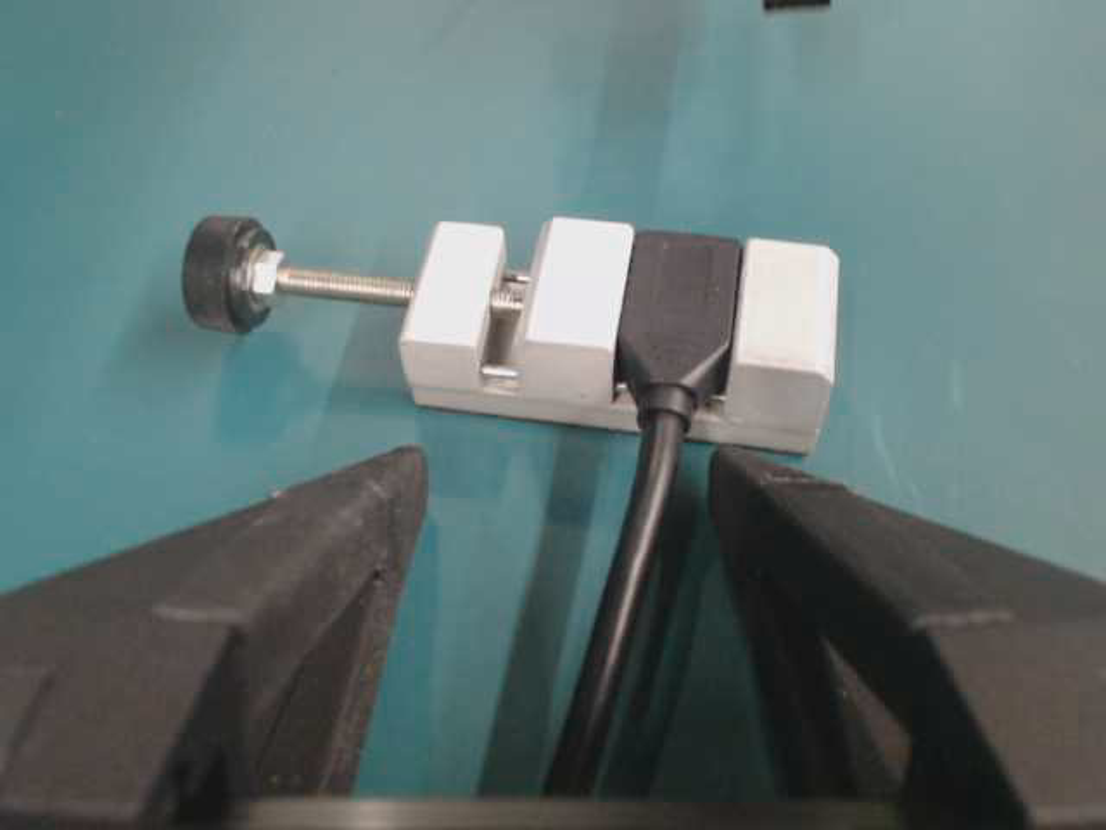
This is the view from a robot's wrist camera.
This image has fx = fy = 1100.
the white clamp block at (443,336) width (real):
1.3cm.
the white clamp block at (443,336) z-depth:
16.7cm.
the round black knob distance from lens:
17.1cm.
